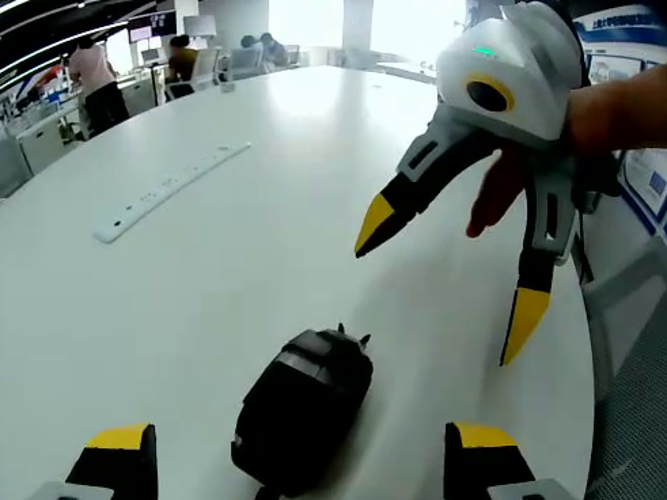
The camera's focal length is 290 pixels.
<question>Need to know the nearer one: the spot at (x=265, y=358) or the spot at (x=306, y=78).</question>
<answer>spot at (x=265, y=358)</answer>
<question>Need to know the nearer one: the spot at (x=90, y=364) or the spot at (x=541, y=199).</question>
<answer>spot at (x=541, y=199)</answer>
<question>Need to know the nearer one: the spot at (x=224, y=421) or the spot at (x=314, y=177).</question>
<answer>spot at (x=224, y=421)</answer>
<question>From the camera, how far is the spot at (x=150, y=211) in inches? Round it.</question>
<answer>13</answer>
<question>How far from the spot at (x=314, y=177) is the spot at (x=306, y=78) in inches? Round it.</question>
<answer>40</answer>
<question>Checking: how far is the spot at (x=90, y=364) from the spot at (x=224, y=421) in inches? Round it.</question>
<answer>5</answer>
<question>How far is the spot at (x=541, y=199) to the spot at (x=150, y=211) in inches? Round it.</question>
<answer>16</answer>
